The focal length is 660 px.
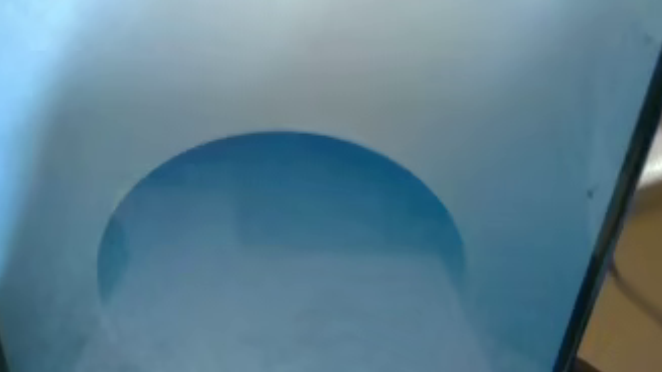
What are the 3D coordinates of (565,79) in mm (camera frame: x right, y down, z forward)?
(25, -11, 70)

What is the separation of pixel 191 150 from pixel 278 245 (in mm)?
16

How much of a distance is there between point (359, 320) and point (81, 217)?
38mm

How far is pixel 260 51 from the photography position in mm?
68

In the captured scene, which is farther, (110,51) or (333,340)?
(333,340)

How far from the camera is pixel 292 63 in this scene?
69 mm

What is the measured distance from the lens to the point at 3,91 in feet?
0.220

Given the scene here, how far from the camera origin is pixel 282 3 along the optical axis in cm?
6.5

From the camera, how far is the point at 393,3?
0.215 feet

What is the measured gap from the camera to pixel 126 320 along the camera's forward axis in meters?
0.085

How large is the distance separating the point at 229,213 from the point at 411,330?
0.030 m

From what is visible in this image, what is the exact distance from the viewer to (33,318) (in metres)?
0.082

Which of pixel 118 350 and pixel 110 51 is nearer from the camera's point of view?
pixel 110 51

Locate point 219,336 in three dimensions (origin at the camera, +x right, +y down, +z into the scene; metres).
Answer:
(-0.015, 0.020, 0.088)

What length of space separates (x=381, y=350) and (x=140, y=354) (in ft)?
0.106

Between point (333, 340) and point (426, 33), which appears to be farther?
point (333, 340)

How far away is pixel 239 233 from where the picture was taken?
0.080m

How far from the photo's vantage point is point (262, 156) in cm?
7.4

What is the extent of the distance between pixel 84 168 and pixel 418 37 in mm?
39

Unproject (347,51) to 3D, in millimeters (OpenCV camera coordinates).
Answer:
(2, -14, 68)

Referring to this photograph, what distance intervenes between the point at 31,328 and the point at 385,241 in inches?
1.83
